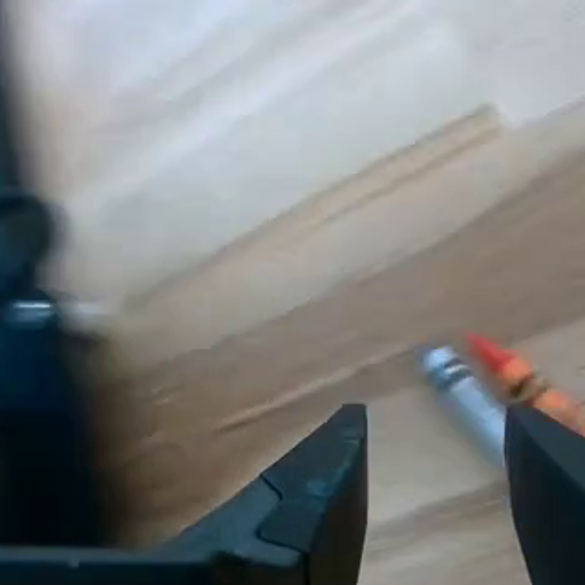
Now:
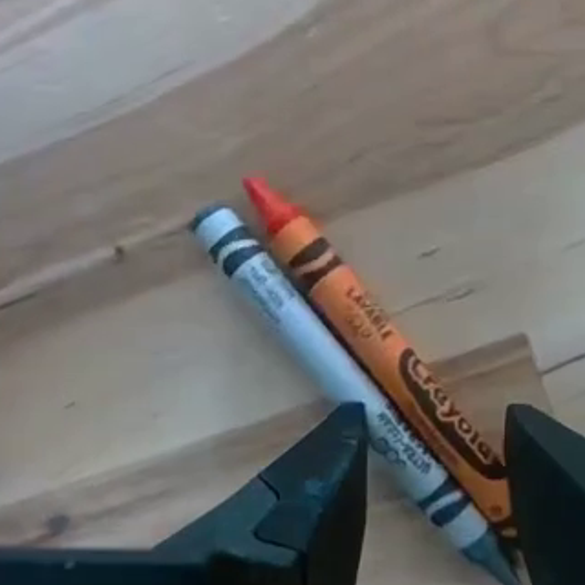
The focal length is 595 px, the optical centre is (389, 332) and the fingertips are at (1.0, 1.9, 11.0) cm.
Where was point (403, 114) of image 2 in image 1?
[563, 269]
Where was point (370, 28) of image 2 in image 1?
[537, 213]
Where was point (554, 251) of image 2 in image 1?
out of view
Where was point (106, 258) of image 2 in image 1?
[351, 375]
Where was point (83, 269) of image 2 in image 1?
[335, 383]
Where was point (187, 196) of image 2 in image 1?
[409, 332]
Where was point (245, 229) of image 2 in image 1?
[459, 360]
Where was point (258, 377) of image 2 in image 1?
[456, 463]
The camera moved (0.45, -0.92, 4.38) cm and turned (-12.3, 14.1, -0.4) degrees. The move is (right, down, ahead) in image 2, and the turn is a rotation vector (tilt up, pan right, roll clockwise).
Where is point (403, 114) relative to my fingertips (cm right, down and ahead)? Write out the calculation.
Match in image 1: (563, 269)
Lens distortion: small
Corrected for the turn = (563, 269) rotated by (12.3, -14.1, 0.4) degrees = (417, 140)
Disparity in y = 140 - 114 = 26 px
Pixels from centre = 140 - 332 = -192 px
Depth = (focal length · move down - pixels from centre · move ahead) / disparity = (595 · (-0.92) - (-192) · 4.38) / 26 = (-547.4 - (-840.96)) / 26 = 293.56 / 26 = 11.3 cm
Right of the camera = (x - centre x) · depth / focal length = (403 - 389) · 11.3 / 595 = 0.3 cm
Down from the camera = (y - centre y) · depth / focal length = (114 - 332) · 11.3 / 595 = -4.1 cm
From the fingertips = (right, down, depth) - fingertips = (0.3, -4.1, 11.3) - (1.0, 1.9, 11.0) = (-0.7, -6.0, 0.3) cm
Between the fingers? no
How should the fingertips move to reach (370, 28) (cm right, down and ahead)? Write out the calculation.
Match in image 1: (537, 213)
Lens distortion: small
Corrected for the turn = (537, 213) rotated by (12.3, -14.1, 0.4) degrees = (393, 78)
Disparity in y = 78 - 28 = 50 px
Pixels from centre = 78 - 332 = -254 px
Depth = (focal length · move down - pixels from centre · move ahead) / disparity = (595 · (-0.92) - (-254) · 4.38) / 50 = (-547.4 - (-1112.52)) / 50 = 565.12 / 50 = 11.3 cm
Right of the camera = (x - centre x) · depth / focal length = (370 - 389) · 11.3 / 595 = -0.4 cm
Down from the camera = (y - centre y) · depth / focal length = (28 - 332) · 11.3 / 595 = -5.8 cm
From the fingertips = (right, down, depth) - fingertips = (-0.4, -5.8, 11.3) - (1.0, 1.9, 11.0) = (-1.4, -7.7, 0.3) cm
Between the fingers? no
